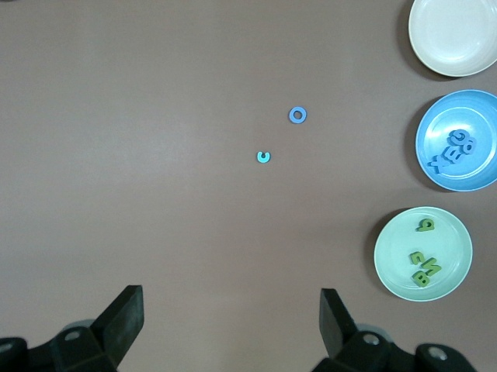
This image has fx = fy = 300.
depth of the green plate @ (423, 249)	62 cm.
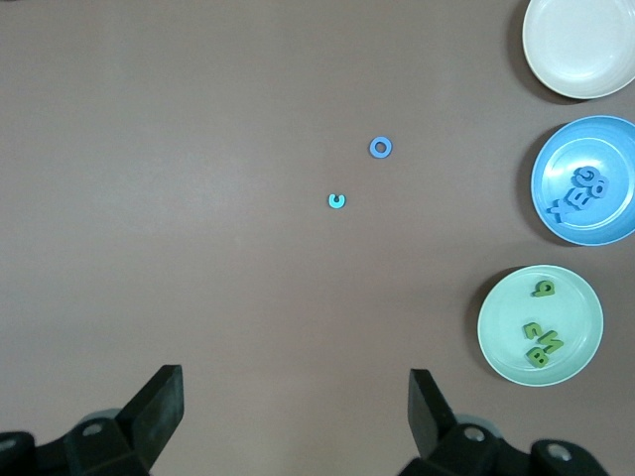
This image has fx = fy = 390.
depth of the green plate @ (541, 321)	62 cm.
